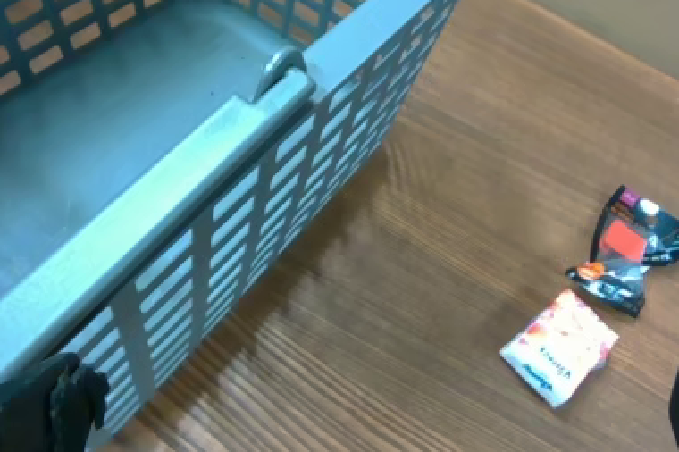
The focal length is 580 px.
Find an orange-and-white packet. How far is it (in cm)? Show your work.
Position in the image: (558, 349)
Endpoints: (534, 319), (587, 374)
Apparent size = √((587 − 534)² + (374 − 319)²) = 76 px
True size ≈ 5.1 cm
Distance = focal length × true size ÷ apparent size = 580 × 5.1 ÷ 76 = 38.9 cm
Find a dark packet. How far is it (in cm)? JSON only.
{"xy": [642, 240], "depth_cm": 48.3}
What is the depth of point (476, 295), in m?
0.454
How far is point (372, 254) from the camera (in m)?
0.455
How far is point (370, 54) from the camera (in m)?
0.185
